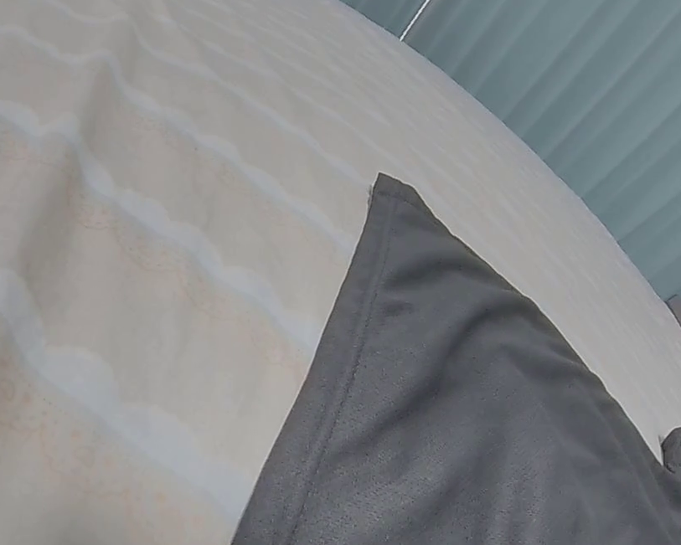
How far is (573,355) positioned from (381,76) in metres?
0.452

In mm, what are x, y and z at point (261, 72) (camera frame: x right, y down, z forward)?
(-56, -167, 361)

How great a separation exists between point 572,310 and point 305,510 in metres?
0.418

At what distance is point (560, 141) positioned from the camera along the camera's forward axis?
1.473 m

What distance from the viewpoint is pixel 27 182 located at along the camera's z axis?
13.9 centimetres

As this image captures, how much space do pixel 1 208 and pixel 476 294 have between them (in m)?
0.246

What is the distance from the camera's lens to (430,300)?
0.771ft

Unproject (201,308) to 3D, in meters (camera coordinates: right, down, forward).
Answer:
(-0.048, 0.012, 0.150)

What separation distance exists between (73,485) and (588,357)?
0.432 metres

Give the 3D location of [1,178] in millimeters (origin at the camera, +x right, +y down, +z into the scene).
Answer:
(-119, -43, 133)

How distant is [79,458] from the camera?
9.0 centimetres

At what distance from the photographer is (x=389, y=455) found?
0.151 meters

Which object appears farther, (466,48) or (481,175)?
(466,48)

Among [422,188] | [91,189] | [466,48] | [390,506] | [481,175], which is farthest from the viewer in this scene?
[466,48]

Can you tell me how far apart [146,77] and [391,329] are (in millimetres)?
205

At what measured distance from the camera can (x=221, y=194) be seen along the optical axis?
0.204m

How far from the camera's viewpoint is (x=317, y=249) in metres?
0.219

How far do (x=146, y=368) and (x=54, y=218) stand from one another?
68mm

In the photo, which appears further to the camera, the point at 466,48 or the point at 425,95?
the point at 466,48

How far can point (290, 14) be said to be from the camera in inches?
25.12

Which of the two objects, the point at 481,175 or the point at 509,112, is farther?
the point at 509,112

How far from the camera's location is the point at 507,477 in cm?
18.8

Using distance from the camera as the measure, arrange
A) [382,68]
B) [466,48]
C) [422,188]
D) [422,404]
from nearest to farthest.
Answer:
[422,404]
[422,188]
[382,68]
[466,48]
